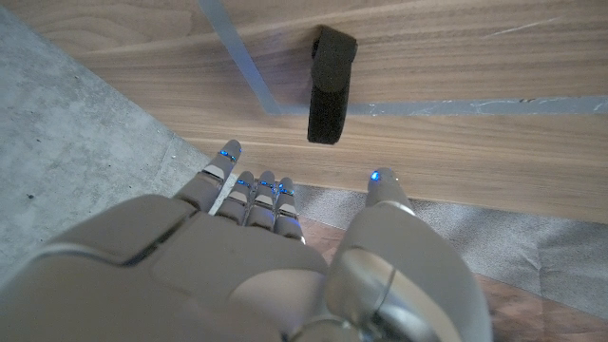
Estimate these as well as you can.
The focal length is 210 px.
| the velcro strap seen at <332, 84> distance from lens (cm) | 14 |
| estimated 3D distance, the velcro strap seen at <332, 84> to the point at <103, 21> (cm) | 22 |
| distant one of the point at <412, 85>, the point at <100, 119> | point at <100, 119> |
| deeper of the point at <199, 89> and the point at <103, 21> | point at <199, 89> |
| further back: the point at <152, 156> or the point at <377, 13> | point at <152, 156> |
